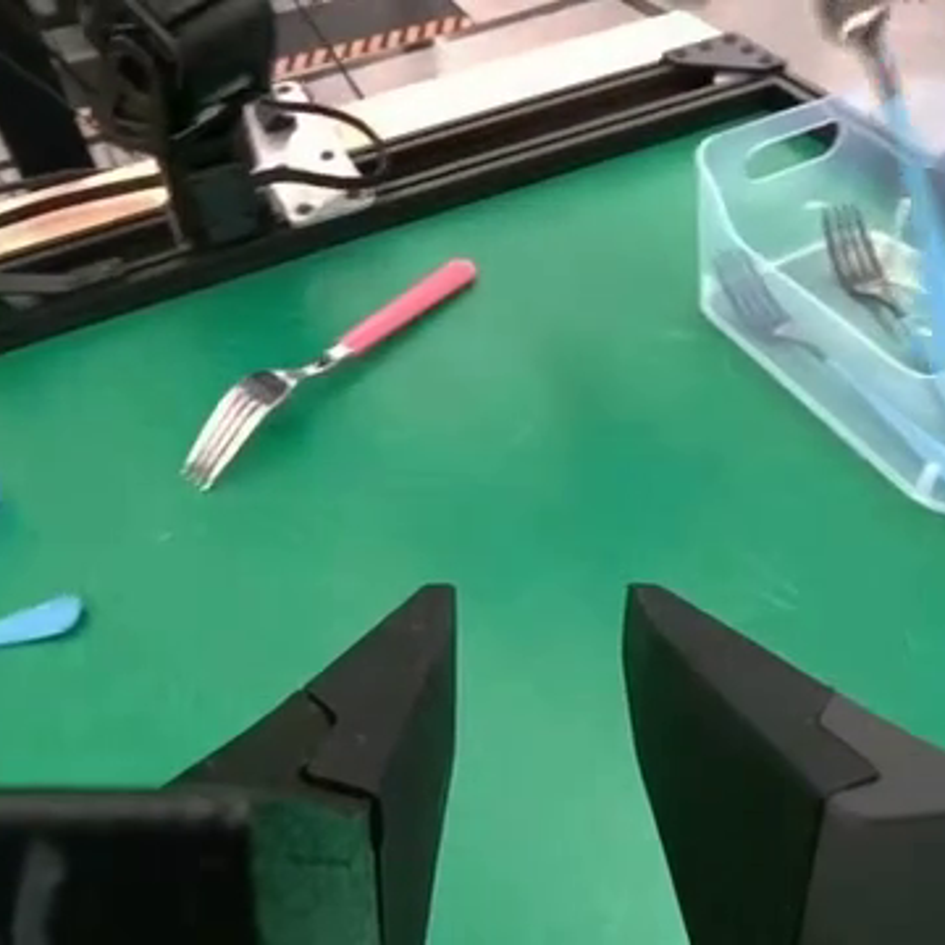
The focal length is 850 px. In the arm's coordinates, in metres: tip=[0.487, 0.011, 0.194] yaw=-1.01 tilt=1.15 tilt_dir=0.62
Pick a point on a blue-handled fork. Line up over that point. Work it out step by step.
Blue-handled fork: at (922, 237)
Going straight down, the gripper lands: below the image
Offset right in the image ≈ 0.207 m
Offset up in the image ≈ 0.329 m
Image right, in the arm's axes = (cos(yaw), sin(yaw)) = (cos(-1.01), sin(-1.01)) = (0.532, -0.847)
Image up, in the arm's axes = (-sin(yaw), cos(yaw)) = (0.847, 0.532)
Move = offset right × image right + offset up × image up = 0.207 × (0.532, -0.847) + 0.329 × (0.847, 0.532) = (0.389, 0.000) m
Goal = tip + move = (0.487, 0.011) + (0.389, 0.000) = (0.876, 0.011) m
Distance to move = √(0.389² + 0.000²) = 0.389 m
Lined up before the move (within 0.02 m)? 0.389 ≥ 0.02, so no
